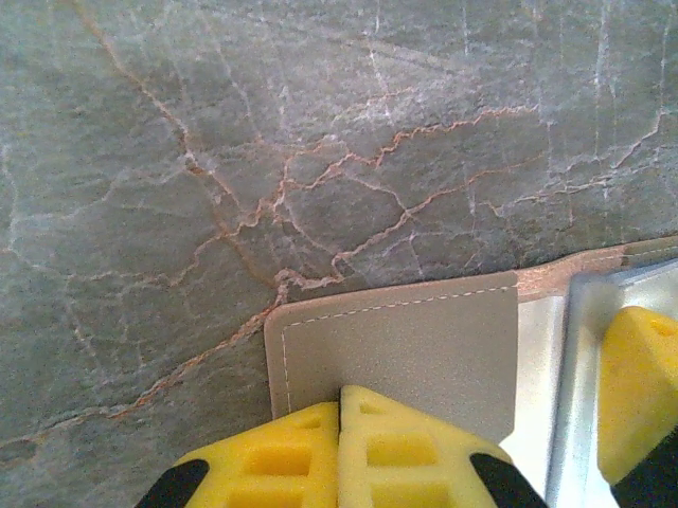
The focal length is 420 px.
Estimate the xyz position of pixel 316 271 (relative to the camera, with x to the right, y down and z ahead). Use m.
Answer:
(-0.004, 0.003, 0.086)

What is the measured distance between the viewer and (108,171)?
6.8cm

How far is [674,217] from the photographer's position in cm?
12.1

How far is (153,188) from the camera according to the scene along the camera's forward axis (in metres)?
0.071

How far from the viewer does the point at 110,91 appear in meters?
0.065

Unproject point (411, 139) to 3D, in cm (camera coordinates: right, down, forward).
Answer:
(1.6, -2.4, 8.5)

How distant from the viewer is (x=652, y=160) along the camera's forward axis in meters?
0.111

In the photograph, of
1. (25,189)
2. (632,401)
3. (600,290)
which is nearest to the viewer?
(25,189)

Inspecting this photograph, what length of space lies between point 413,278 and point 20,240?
75mm

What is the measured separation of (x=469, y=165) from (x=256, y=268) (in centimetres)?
5.1

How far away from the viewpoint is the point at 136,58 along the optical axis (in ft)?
0.215

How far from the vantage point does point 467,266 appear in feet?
0.326

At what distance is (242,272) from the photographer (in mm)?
81

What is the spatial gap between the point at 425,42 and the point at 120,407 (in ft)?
0.303

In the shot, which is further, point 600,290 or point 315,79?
point 600,290

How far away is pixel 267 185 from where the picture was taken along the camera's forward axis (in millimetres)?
78

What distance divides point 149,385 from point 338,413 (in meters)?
0.037

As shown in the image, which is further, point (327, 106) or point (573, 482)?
point (573, 482)

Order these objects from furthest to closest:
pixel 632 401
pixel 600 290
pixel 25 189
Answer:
1. pixel 600 290
2. pixel 632 401
3. pixel 25 189

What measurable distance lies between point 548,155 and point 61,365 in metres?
0.112

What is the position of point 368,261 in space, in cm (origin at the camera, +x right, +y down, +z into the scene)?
(0.7, 0.1, 9.0)

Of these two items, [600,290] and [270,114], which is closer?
[270,114]
